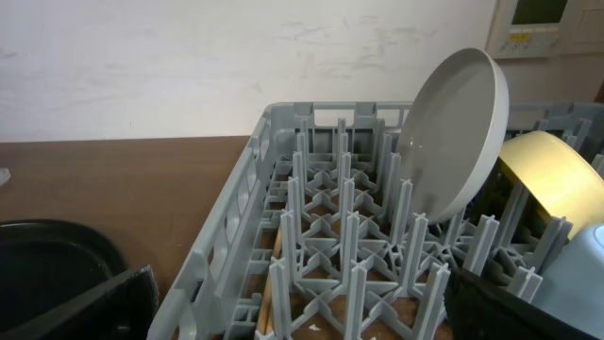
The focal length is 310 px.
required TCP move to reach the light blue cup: Right by 7.1 in, down by 3.6 in, forward by 3.1 in.
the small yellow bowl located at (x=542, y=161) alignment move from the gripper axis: Right by 8.5 in, down by 1.4 in.
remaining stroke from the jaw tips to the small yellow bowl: 7.0 in.
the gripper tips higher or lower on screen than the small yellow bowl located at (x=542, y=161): Lower.
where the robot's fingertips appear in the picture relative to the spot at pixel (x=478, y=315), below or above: Above.
